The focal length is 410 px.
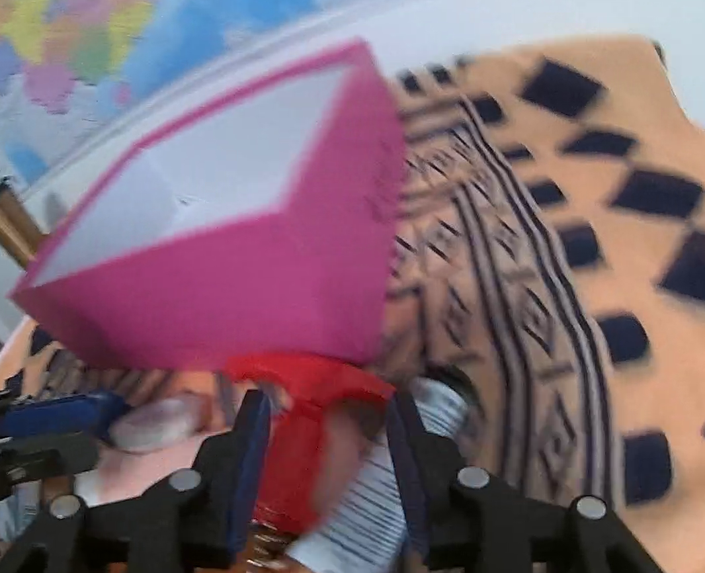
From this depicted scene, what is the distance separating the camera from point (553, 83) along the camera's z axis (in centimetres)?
29.5

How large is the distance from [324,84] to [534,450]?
1.046 ft

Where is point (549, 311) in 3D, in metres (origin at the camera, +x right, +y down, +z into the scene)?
(0.099, 0.012, 0.189)

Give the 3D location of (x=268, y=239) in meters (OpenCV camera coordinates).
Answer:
(-0.031, -0.017, 0.147)

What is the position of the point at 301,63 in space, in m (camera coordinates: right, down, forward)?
(-0.042, -0.195, 0.317)

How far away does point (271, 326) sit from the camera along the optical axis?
0.625 ft

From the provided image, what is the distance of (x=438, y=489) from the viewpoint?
7.4 centimetres

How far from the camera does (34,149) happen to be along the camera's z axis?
51.0 centimetres

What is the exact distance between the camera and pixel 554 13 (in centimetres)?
27.8

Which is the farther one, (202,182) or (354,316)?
(202,182)

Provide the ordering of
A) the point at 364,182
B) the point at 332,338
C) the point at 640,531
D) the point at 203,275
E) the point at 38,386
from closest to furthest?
the point at 640,531
the point at 203,275
the point at 332,338
the point at 364,182
the point at 38,386

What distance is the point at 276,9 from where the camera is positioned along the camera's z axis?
0.331 meters

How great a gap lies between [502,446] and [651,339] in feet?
0.291

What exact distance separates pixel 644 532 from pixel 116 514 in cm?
16.3

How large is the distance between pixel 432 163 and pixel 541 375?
22.4cm

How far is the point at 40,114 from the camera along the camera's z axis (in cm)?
45.7

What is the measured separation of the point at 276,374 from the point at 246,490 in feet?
0.370

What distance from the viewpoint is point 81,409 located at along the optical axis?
0.158 m

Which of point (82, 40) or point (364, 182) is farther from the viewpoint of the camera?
point (82, 40)

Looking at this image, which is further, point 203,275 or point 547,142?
point 547,142

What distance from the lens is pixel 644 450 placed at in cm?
12.2

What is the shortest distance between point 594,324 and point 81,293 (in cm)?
28.7

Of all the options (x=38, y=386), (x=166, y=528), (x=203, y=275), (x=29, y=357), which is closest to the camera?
(x=166, y=528)
